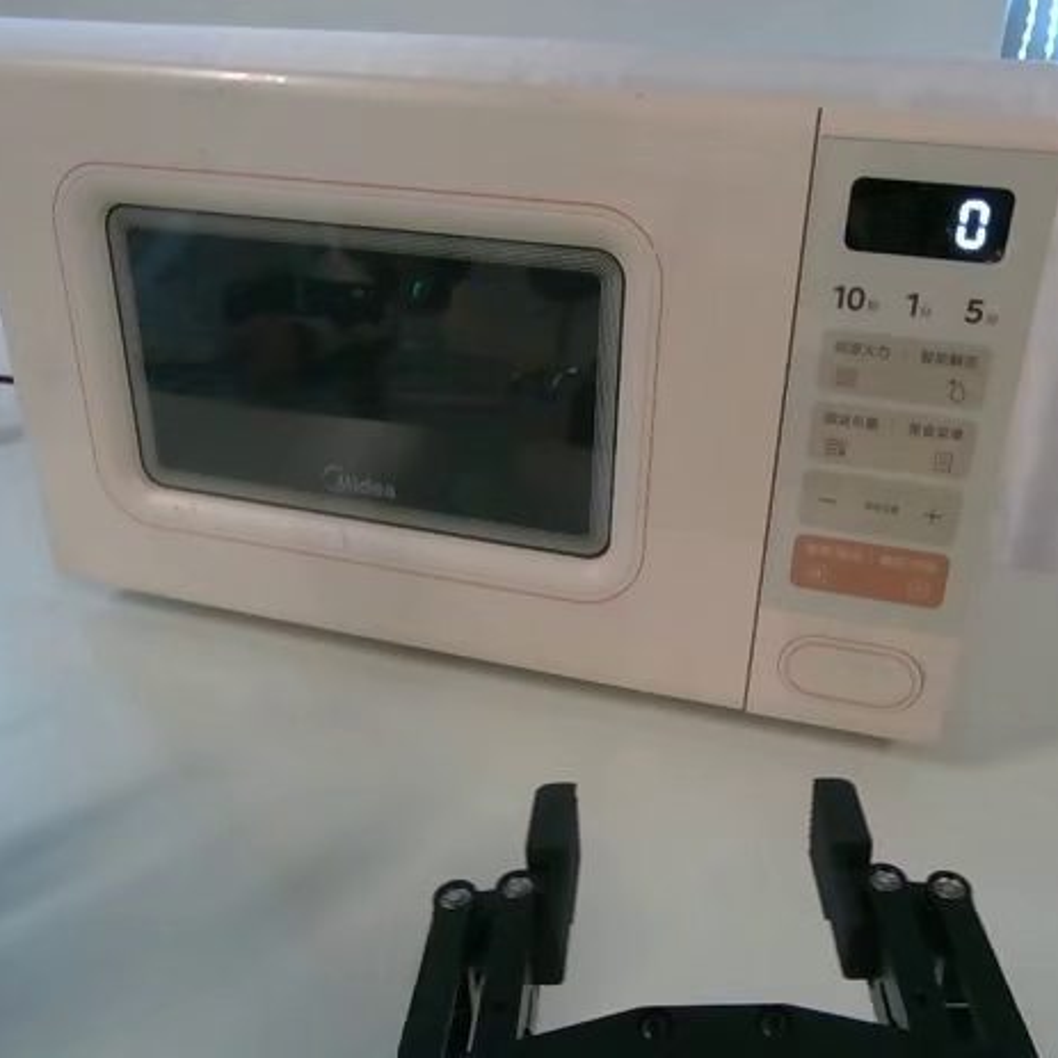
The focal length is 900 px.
Question: Hey, how wide's the display at (x=928, y=220)?
Answer: Just about 2.4 cm.

Question: So how long's the display at (x=928, y=220)?
Answer: Roughly 5.1 cm at its longest.

Question: Need depth of the control panel at (x=894, y=419) from the camera.
Answer: Roughly 32.2 cm.

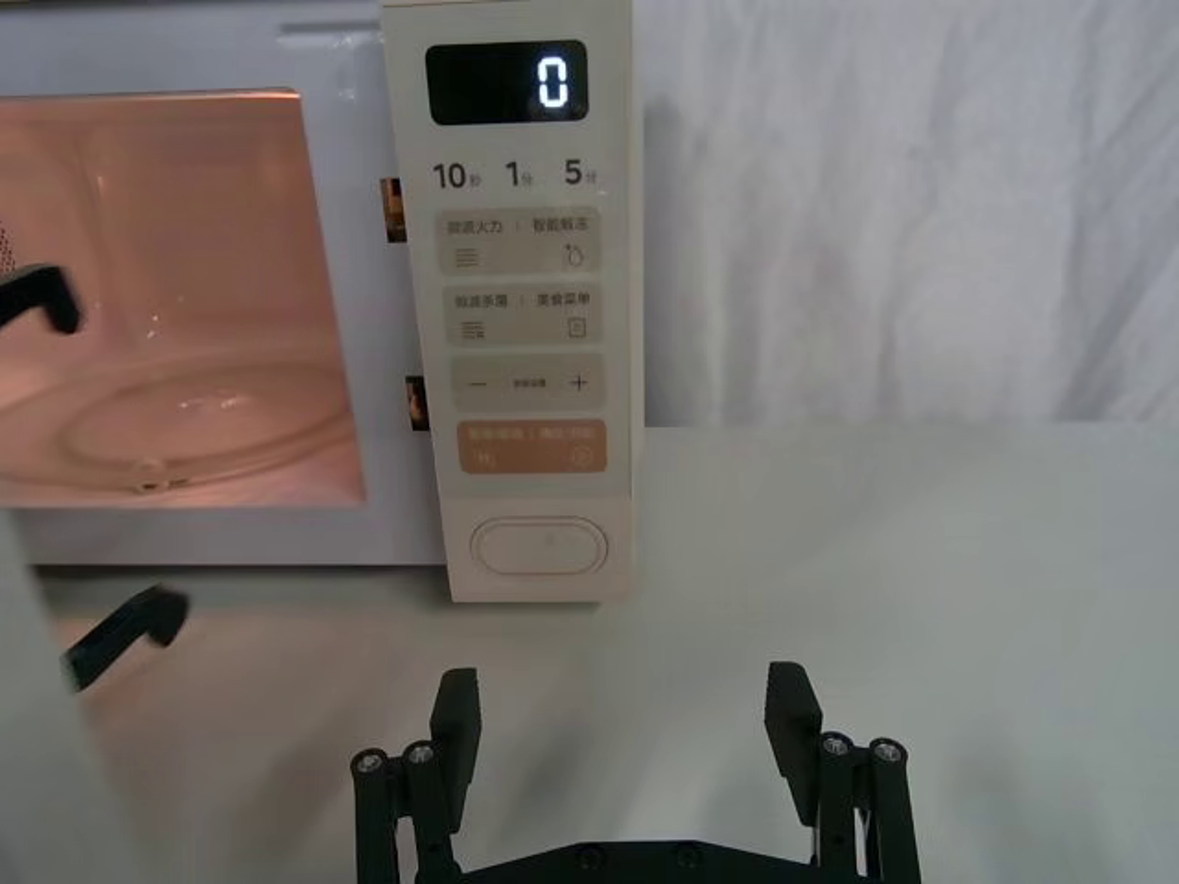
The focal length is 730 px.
Question: Hey, how wide's the orange key at (x=535, y=448)?
Answer: Just about 2.2 cm.

Question: So how long's the orange key at (x=535, y=448)?
Answer: Roughly 5.8 cm at its longest.

Question: Need depth of the orange key at (x=535, y=448) from the camera.
Answer: Roughly 28.6 cm.

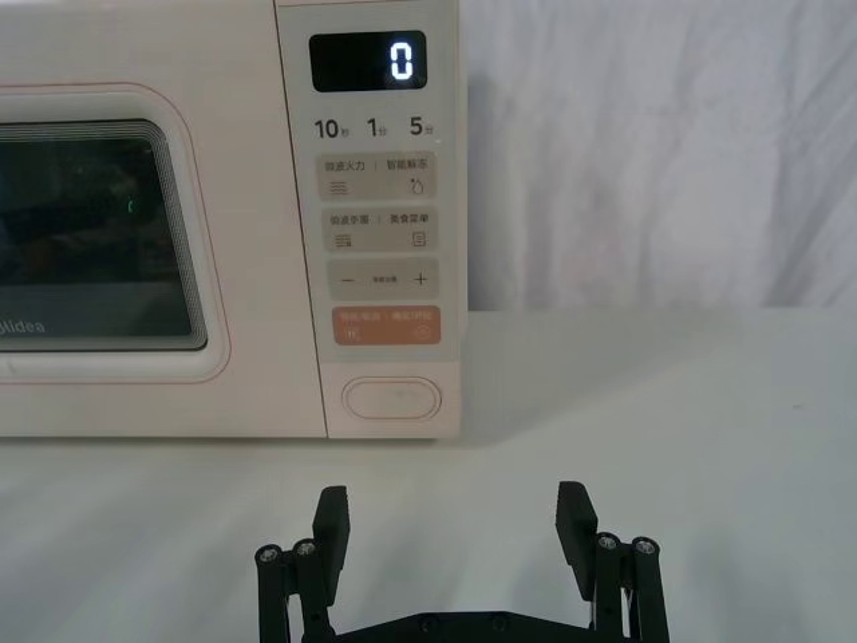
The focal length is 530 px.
Question: So how long's the button at (x=391, y=399)?
Answer: Roughly 5.6 cm at its longest.

Question: Need depth of the button at (x=391, y=399) from the camera.
Answer: Roughly 30.6 cm.

